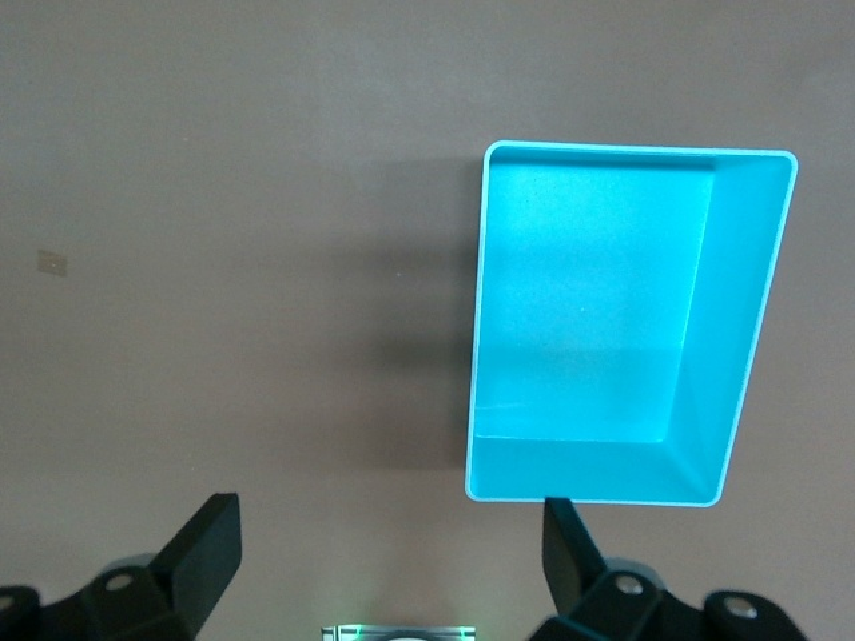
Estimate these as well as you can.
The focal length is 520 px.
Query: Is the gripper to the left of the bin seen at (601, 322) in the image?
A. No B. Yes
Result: B
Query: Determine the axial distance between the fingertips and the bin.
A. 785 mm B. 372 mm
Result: B
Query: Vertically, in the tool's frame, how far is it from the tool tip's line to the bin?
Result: 17 mm up
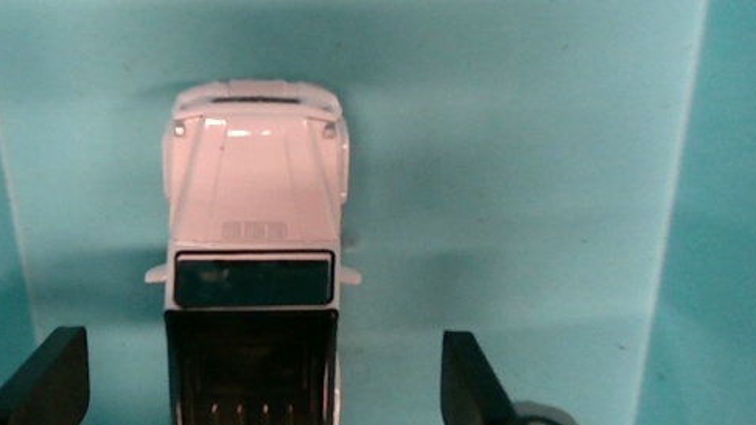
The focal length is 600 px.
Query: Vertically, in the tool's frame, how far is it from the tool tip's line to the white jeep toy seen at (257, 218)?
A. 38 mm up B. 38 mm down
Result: A
